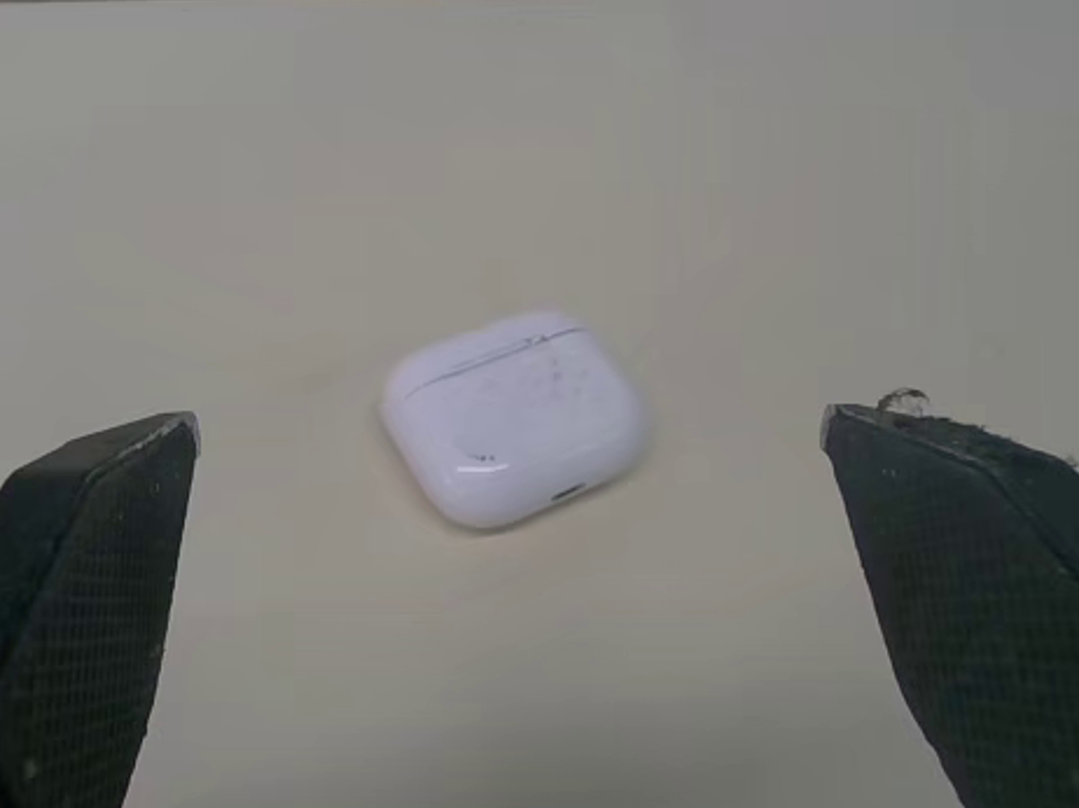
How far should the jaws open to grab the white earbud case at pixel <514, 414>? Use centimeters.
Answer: Looks like 5.0 centimeters.
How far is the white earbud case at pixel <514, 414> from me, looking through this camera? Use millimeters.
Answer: 192 millimeters, roughly.
